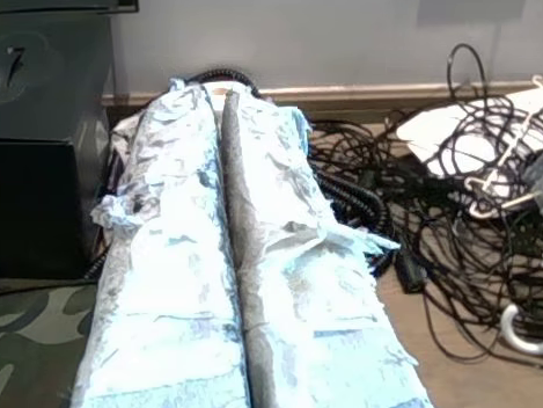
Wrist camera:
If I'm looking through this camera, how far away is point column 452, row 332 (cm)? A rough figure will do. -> 100 centimeters
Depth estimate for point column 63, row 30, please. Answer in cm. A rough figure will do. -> 108 centimeters
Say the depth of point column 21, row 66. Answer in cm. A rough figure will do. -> 100 centimeters
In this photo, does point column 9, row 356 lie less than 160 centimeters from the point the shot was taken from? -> yes
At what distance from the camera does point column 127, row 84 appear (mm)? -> 1267 millimeters
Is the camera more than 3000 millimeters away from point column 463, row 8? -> no
